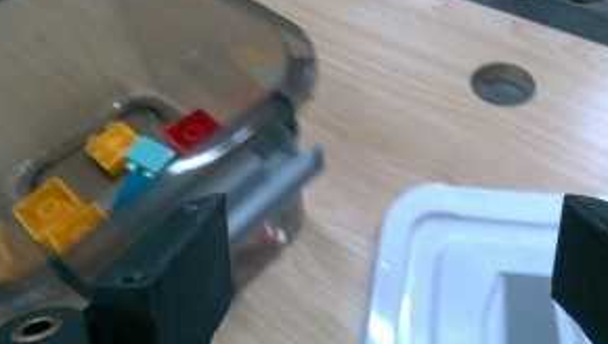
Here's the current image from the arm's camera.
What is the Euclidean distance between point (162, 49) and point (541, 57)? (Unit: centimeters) around 28.8 centimeters
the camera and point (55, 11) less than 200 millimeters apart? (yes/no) no
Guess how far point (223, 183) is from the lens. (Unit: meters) around 0.176 meters
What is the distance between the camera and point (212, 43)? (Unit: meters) around 0.269 meters
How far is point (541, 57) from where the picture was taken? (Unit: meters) around 0.352 meters
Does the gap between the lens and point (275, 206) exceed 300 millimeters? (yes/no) no
